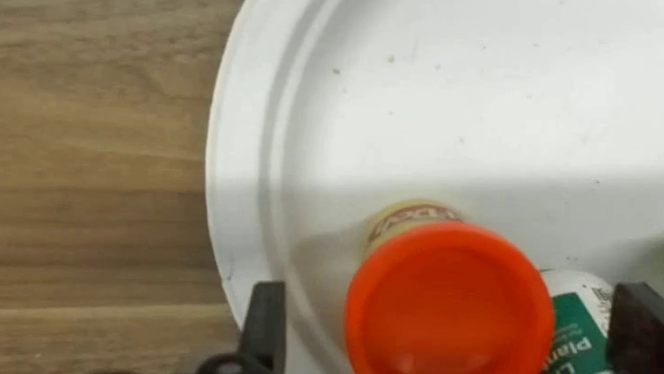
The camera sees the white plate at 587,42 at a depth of 0.197 m.
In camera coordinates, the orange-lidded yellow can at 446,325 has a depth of 0.162 m.
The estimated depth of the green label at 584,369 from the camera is 0.158 m.
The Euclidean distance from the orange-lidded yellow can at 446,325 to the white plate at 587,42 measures 0.096 m.
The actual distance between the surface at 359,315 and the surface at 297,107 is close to 0.067 m.
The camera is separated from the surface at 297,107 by 0.194 m.
